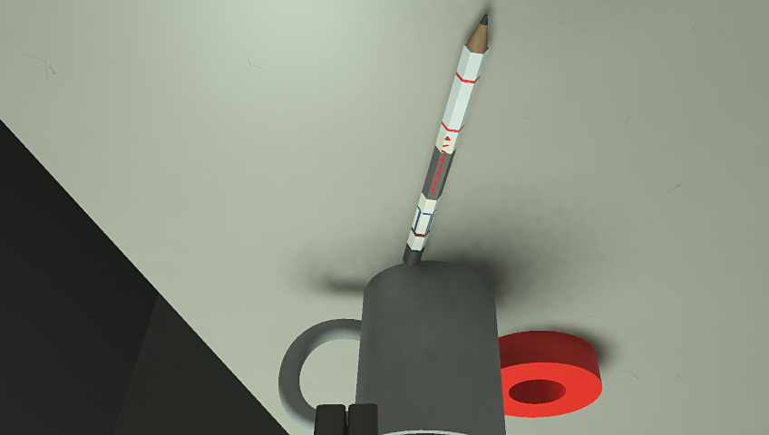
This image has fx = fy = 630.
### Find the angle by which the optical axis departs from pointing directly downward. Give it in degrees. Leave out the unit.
50

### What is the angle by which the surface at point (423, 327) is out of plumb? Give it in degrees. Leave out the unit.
0

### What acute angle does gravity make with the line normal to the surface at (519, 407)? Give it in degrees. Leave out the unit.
1

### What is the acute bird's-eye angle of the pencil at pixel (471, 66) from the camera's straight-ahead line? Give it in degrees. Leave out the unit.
6

